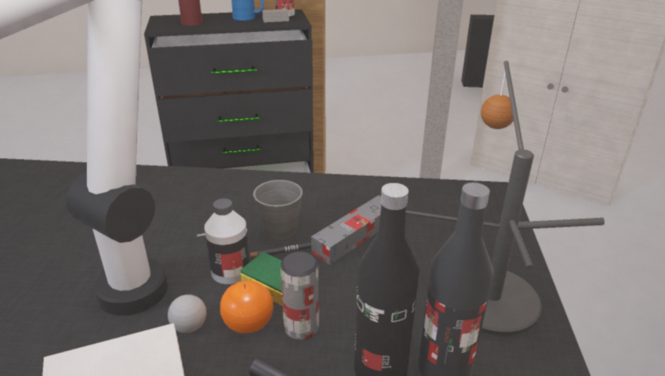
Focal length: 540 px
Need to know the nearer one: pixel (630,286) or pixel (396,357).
Pixel (396,357).

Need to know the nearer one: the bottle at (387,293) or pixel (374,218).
The bottle at (387,293).

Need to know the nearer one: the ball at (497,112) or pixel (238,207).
The ball at (497,112).

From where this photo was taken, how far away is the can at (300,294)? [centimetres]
75.5 cm.

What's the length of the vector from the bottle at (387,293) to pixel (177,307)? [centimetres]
33.5 cm.

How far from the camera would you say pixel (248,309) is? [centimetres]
77.8 cm.

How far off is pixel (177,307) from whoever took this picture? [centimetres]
79.1 cm.

